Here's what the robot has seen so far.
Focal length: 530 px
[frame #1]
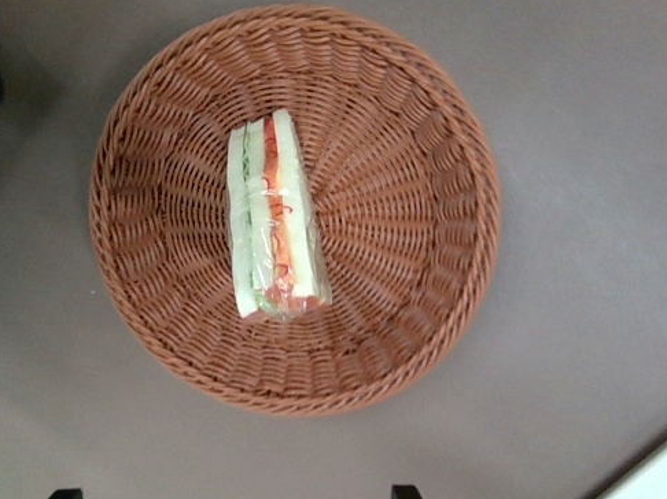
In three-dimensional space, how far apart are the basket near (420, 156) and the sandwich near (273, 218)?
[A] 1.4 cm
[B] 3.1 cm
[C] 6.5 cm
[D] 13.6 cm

[D]

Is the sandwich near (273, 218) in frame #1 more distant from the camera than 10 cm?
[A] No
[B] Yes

[B]

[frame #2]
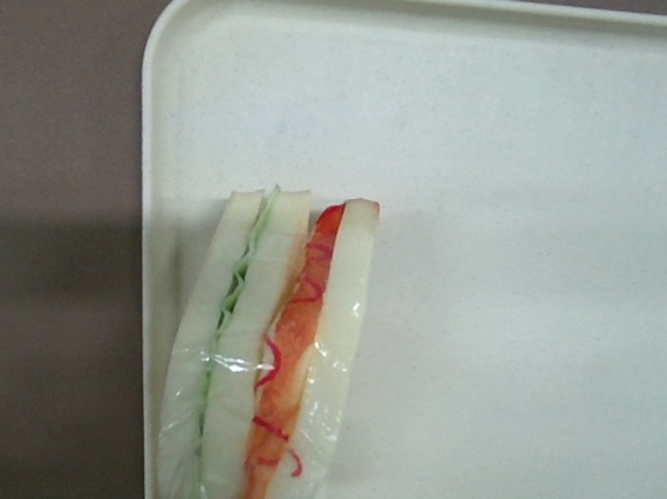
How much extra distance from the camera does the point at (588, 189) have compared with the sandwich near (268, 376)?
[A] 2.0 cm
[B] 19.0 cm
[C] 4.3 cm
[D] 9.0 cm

[D]

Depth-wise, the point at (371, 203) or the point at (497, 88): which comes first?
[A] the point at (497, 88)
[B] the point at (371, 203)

[B]

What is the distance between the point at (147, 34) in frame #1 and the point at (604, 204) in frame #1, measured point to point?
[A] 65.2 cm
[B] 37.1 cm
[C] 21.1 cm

[B]

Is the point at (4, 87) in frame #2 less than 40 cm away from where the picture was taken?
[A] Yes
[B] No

[A]

